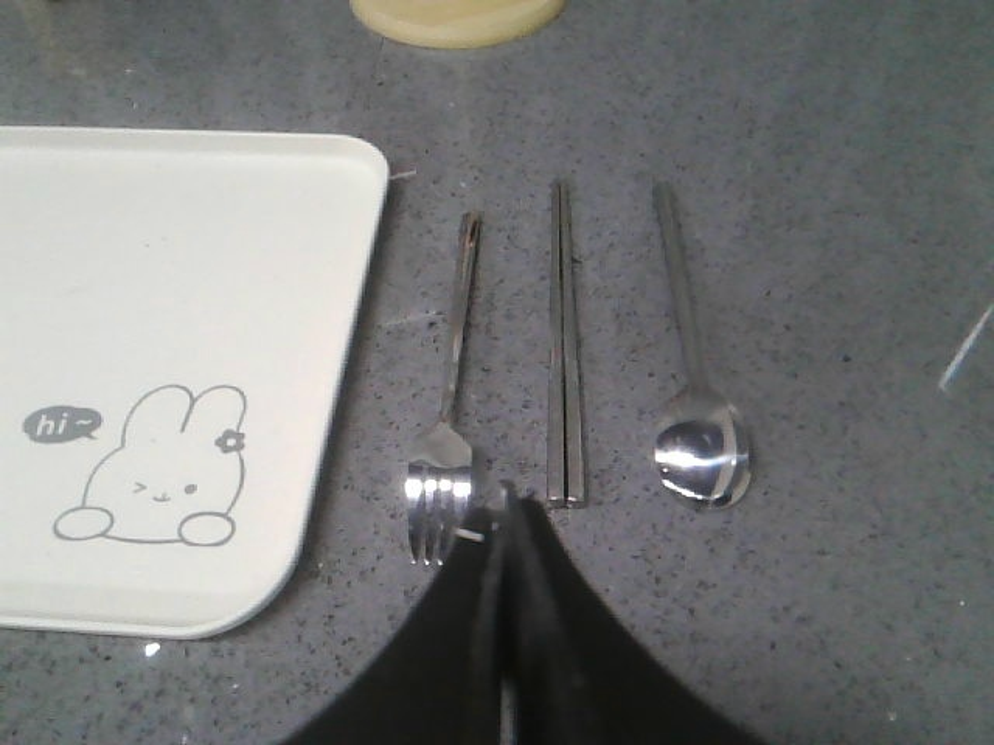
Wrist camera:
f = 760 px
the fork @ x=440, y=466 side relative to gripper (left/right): left
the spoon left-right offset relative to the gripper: right 7.8 cm
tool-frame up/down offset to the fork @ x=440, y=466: down 7.4 cm
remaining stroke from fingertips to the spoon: 17.2 cm
